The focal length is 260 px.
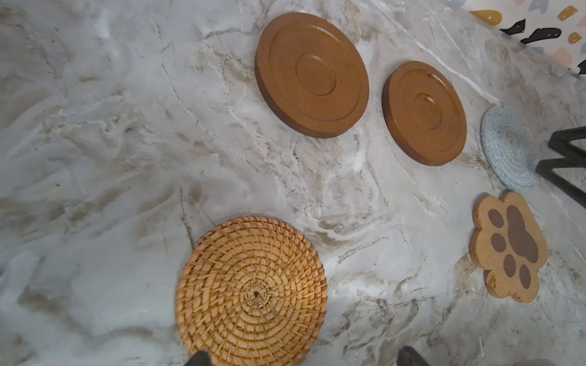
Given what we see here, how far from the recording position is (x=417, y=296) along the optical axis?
228 mm

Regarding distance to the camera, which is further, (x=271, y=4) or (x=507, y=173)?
(x=507, y=173)

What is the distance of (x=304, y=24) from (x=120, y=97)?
163 millimetres

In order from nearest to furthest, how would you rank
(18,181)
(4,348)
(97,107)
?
(4,348) → (18,181) → (97,107)

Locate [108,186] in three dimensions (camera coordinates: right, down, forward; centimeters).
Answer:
(-11.7, 0.3, 17.4)

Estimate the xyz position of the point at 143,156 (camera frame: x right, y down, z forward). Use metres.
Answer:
(-0.101, -0.016, 0.187)

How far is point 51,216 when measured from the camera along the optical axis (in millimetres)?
160

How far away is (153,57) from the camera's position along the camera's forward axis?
20.9cm

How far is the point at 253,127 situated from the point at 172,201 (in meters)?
0.083

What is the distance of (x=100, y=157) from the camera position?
178mm

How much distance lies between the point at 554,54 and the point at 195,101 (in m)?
0.616

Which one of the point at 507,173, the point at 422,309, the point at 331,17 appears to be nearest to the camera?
the point at 422,309

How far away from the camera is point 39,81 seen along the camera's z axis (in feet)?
0.588

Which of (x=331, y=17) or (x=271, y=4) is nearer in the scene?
(x=271, y=4)

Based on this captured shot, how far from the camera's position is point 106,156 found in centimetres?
17.9

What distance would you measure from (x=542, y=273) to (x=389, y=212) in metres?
0.230

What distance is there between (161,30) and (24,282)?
180mm

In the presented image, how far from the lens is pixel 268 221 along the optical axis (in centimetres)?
19.7

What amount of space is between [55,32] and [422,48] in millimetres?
344

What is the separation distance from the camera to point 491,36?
390mm

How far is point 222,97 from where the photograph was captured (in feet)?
0.718

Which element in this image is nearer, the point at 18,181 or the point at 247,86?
the point at 18,181

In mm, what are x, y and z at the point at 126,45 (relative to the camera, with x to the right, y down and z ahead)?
(-118, -90, 205)
